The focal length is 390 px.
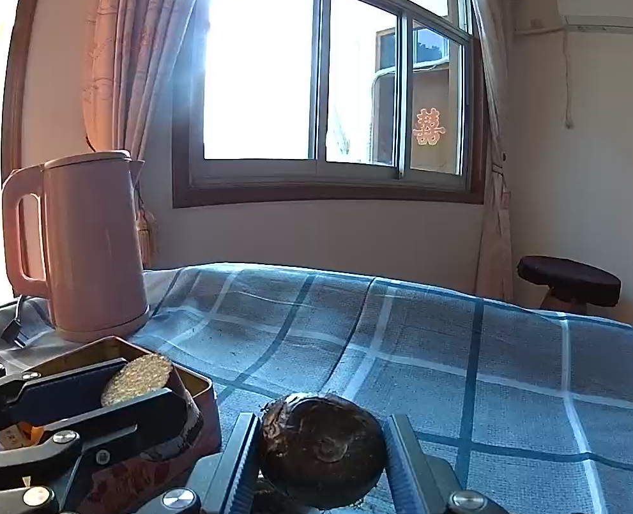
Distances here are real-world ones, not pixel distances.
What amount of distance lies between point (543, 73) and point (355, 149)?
1.502 meters

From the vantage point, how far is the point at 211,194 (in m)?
1.261

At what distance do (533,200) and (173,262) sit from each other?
2151mm

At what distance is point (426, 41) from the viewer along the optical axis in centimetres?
192.1

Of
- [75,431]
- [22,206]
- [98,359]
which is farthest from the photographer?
[22,206]

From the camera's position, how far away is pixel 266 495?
188 mm

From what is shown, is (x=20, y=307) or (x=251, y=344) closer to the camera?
(x=251, y=344)

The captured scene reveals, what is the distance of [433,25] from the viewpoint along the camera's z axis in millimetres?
1833

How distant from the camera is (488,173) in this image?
222.9 centimetres

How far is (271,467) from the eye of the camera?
96 mm

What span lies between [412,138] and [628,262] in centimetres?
145.4

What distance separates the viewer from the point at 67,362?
0.286 meters

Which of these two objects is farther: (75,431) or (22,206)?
(22,206)

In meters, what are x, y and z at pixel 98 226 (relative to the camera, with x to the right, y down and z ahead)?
(-0.258, -0.045, 0.416)

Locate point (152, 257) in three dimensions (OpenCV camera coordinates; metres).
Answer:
(-0.465, -0.012, 1.055)

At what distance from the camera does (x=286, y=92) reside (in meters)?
1.477

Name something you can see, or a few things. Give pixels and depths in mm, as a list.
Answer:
- dark round fruit (321, 450): 98 mm

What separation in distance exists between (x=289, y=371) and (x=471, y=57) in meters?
2.370
